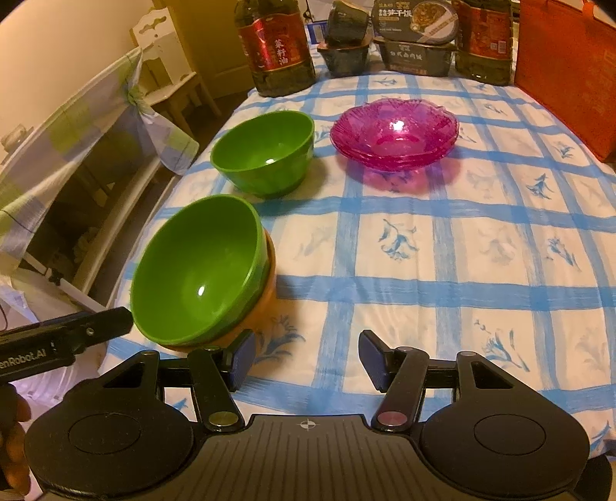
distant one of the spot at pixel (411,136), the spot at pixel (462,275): the spot at pixel (411,136)
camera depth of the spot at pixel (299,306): 11.8 inches
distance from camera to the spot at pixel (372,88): 21.4 inches
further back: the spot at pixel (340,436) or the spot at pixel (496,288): the spot at pixel (496,288)
